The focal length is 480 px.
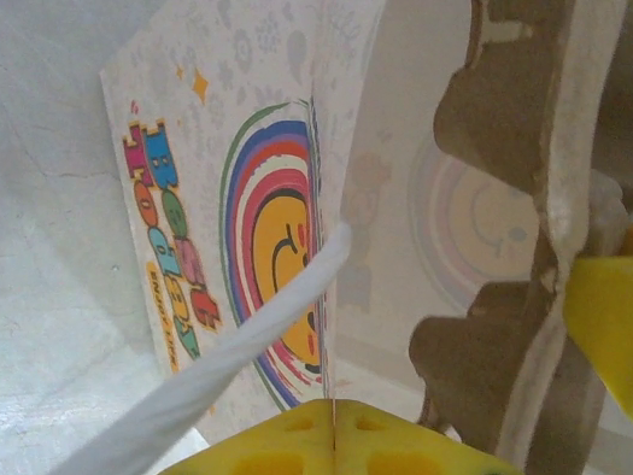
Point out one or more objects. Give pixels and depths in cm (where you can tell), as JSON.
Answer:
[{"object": "paper bag", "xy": [234, 216]}, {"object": "cup carrier", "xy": [554, 163], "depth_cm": 9.0}]

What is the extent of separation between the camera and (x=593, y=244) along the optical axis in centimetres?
12.0

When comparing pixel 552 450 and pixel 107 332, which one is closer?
pixel 552 450

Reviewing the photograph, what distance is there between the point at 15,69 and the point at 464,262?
0.274 meters

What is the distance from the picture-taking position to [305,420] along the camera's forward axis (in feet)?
0.264

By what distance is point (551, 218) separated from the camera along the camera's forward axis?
0.306 feet

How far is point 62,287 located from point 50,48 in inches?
5.56

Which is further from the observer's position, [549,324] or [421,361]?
[421,361]

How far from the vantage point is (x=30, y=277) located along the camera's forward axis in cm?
28.4

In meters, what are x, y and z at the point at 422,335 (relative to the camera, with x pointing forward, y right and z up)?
(0.131, 0.030, -0.027)

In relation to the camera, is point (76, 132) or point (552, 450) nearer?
point (552, 450)

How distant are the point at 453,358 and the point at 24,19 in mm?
296

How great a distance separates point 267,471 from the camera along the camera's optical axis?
0.233 feet

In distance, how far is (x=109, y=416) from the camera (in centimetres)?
31.2

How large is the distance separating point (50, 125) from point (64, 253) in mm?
76

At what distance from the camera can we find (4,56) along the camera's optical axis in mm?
269

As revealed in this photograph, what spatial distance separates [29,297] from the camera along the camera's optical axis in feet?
0.931

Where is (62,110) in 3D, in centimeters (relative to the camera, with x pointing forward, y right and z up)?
(28.5, -15.1, 7.6)
